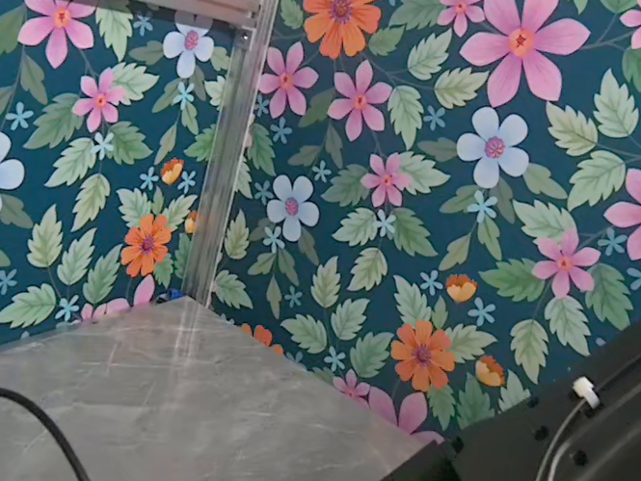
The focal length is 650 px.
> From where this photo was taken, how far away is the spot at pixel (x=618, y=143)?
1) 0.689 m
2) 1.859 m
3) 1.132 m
1)
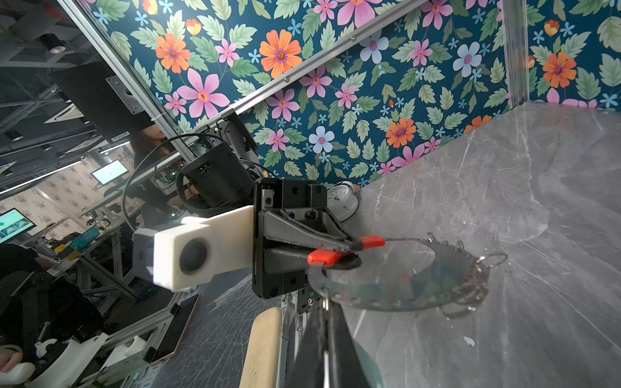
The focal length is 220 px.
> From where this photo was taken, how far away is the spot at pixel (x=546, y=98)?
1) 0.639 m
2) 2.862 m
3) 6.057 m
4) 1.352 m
1)
